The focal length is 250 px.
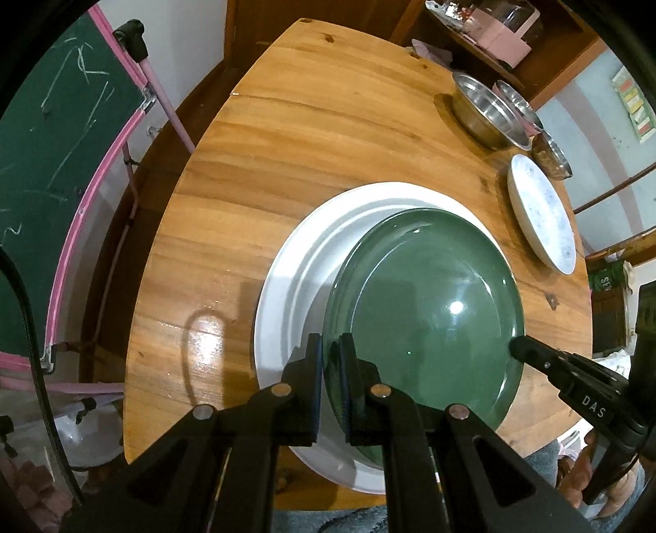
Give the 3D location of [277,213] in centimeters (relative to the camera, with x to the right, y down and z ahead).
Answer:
(-3.4, -4.4, 16.7)

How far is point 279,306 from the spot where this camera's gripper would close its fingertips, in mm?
32

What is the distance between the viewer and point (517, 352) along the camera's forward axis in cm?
15.5

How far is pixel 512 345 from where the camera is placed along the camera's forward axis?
161mm

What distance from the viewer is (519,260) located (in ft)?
0.744

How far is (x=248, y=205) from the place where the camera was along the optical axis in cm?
16.3

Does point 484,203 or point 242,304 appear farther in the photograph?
point 484,203

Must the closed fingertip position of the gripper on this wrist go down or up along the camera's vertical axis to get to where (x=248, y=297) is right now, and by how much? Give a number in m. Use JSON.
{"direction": "up", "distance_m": 0.022}

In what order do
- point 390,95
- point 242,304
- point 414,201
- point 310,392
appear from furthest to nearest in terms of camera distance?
point 390,95 > point 414,201 > point 242,304 > point 310,392

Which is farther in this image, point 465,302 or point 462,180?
point 462,180

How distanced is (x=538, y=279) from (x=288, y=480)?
1.101ft

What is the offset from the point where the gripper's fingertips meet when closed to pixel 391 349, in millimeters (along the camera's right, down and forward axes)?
(39, 8, 12)

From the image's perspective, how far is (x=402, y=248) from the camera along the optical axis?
15.5cm

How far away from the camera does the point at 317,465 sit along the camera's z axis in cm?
11.5

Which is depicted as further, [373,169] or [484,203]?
[484,203]

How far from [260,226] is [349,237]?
0.194 ft

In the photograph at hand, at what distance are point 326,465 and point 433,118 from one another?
0.362 metres

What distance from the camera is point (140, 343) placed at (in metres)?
0.124

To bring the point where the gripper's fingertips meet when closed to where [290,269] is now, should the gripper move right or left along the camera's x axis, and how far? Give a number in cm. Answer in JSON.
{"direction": "left", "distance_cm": 2.0}

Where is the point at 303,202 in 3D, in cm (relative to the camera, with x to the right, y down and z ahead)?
(-1.7, -5.3, 17.4)

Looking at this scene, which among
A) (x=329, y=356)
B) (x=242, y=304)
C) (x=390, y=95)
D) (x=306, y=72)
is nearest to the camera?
(x=329, y=356)

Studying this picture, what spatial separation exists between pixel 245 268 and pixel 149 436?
0.439ft

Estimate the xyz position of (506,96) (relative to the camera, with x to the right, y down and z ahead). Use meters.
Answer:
(0.299, -0.300, 0.254)

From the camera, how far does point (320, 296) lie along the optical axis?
0.148 m

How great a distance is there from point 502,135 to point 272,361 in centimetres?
33.9

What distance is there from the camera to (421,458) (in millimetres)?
47

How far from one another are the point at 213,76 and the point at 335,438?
155.7 cm
